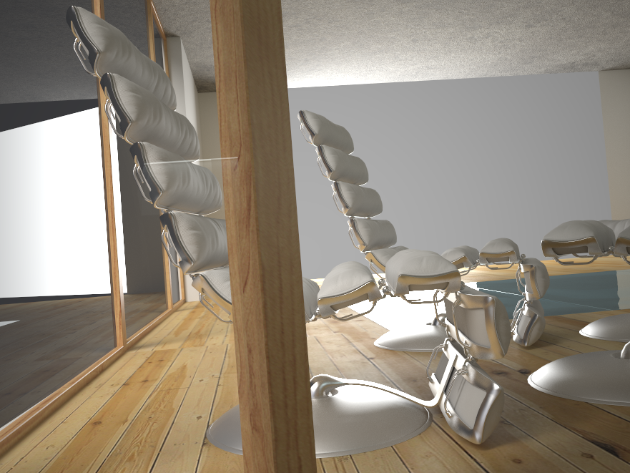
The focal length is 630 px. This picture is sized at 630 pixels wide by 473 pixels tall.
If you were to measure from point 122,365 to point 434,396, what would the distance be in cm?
110

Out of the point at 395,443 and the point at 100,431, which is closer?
the point at 100,431

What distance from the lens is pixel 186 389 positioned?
71 cm

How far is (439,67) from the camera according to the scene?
302 inches

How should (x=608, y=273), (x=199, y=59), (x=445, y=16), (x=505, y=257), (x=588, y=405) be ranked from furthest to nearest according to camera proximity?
(x=445, y=16) → (x=608, y=273) → (x=505, y=257) → (x=588, y=405) → (x=199, y=59)

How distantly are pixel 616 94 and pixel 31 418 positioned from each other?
9.25m

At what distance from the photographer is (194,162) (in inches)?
29.2

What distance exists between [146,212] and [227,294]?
5.9 inches

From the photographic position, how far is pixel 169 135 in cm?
71

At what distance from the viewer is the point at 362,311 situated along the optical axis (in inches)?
153

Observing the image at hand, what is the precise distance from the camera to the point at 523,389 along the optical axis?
1.71 meters

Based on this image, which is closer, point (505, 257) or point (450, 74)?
point (505, 257)

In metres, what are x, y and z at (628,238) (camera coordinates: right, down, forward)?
(0.72, 0.00, 1.48)

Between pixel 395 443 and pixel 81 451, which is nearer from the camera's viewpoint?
pixel 81 451

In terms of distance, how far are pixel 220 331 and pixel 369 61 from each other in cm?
679

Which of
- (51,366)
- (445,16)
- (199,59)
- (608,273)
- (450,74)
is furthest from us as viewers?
(450,74)

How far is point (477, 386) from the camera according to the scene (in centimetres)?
129

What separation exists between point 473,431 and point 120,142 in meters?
0.93

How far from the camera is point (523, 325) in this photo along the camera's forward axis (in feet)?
7.51

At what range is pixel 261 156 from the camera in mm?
810

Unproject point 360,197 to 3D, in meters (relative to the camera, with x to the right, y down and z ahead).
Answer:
(0.18, -0.16, 2.54)

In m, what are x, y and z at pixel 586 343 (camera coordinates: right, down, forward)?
(0.98, 0.38, 2.32)

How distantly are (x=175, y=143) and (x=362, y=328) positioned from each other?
8.20 feet
